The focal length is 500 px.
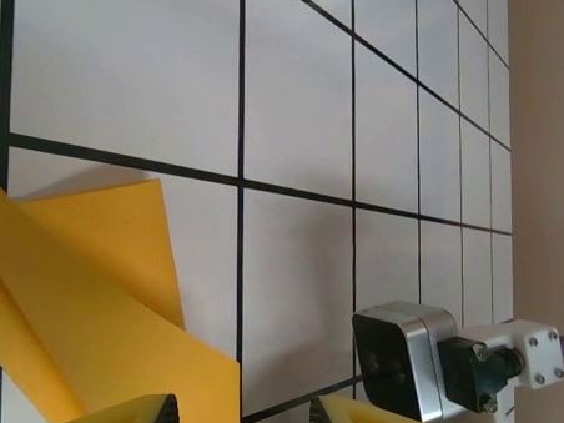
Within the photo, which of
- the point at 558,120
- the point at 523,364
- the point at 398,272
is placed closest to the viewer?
the point at 523,364

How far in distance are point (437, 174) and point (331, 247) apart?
0.581 ft

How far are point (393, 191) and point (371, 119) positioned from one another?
0.053 m

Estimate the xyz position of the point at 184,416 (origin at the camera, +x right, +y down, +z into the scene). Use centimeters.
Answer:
(-3.4, 7.2, 16.8)

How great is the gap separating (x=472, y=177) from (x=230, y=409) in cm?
37.9

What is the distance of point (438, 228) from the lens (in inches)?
15.89

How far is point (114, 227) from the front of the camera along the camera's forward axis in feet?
0.511

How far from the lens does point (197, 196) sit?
187 millimetres

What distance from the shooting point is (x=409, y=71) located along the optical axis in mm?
368

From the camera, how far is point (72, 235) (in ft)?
0.471

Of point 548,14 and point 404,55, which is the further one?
point 548,14

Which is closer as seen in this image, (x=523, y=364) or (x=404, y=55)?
(x=523, y=364)

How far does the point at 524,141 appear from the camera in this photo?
0.666 m

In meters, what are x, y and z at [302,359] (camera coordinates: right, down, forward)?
(0.010, 0.072, 0.239)

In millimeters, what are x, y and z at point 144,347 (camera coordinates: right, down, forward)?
(-46, 45, 158)

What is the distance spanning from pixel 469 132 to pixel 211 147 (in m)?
0.357

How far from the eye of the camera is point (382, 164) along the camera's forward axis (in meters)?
0.324

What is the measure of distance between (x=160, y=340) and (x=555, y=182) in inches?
24.39

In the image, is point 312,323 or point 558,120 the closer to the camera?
point 312,323

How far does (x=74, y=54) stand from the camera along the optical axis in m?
0.148

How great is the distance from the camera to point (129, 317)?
15.4cm

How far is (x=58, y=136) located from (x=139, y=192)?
0.033m

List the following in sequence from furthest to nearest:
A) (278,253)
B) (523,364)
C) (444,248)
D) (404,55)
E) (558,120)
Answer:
(558,120), (444,248), (404,55), (278,253), (523,364)
